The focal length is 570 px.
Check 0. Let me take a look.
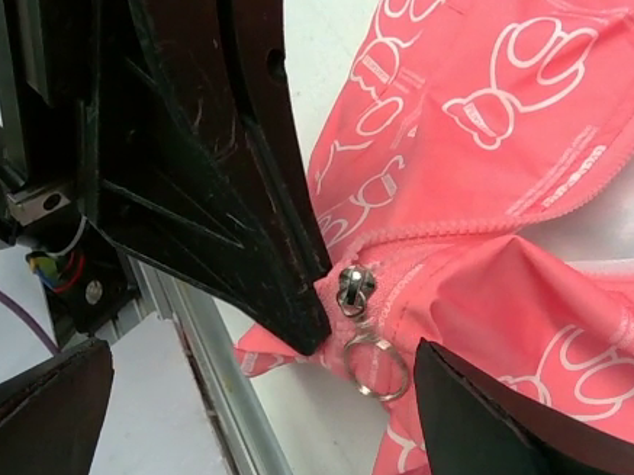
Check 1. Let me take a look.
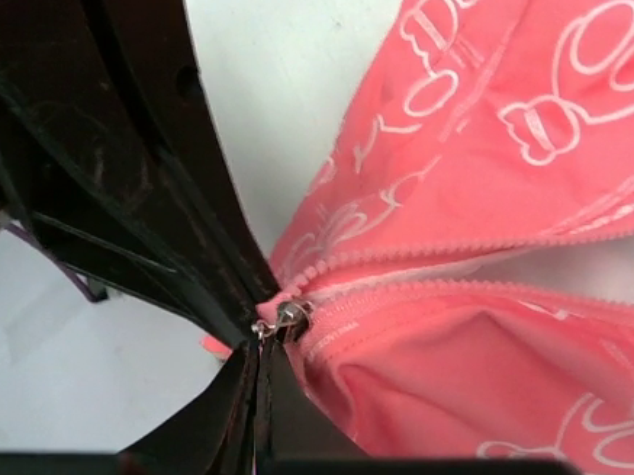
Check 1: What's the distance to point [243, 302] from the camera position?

approximately 154 millimetres

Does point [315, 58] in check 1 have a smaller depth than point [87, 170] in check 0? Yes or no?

no

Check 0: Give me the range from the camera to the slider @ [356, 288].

approximately 168 millimetres

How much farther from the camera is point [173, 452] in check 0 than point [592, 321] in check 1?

180 millimetres

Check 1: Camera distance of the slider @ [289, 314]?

approximately 154 millimetres

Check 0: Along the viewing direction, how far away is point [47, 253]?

approximately 482 millimetres

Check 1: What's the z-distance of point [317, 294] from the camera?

approximately 163 millimetres

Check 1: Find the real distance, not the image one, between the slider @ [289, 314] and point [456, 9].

approximately 164 millimetres

